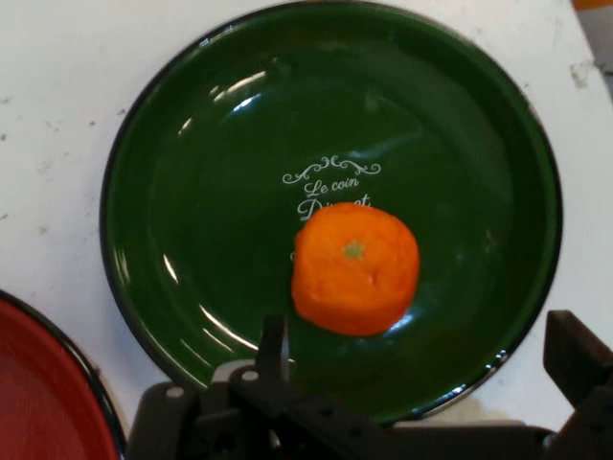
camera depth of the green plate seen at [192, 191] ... 0.315 metres
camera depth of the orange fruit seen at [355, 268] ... 0.253 metres
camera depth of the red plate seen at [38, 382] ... 0.278 metres
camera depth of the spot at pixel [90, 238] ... 0.315 metres
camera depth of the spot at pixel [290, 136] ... 0.324 metres
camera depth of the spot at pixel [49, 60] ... 0.351 metres
